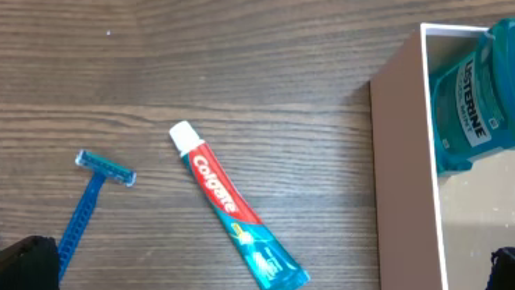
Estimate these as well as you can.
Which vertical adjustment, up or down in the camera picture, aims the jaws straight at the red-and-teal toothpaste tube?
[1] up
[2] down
[2] down

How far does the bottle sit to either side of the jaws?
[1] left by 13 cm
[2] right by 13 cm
[2] right by 13 cm

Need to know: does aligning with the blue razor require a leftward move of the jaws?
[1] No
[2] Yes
[2] Yes

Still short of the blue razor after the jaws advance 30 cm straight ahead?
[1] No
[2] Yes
[1] No

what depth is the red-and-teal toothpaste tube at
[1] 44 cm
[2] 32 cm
[2] 32 cm

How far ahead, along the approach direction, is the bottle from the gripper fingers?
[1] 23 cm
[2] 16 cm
[2] 16 cm

